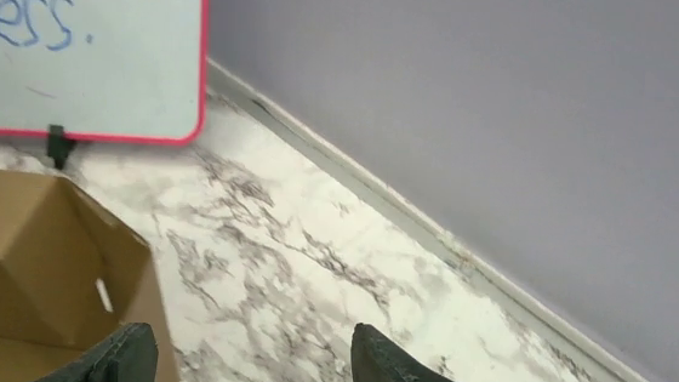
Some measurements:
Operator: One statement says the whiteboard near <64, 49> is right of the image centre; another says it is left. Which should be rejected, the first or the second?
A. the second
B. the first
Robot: B
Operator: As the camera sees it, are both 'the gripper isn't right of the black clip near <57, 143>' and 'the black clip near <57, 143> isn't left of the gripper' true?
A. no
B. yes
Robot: A
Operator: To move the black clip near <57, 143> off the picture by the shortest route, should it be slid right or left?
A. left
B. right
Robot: A
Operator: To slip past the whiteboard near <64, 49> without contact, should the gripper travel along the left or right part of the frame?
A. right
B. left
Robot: A
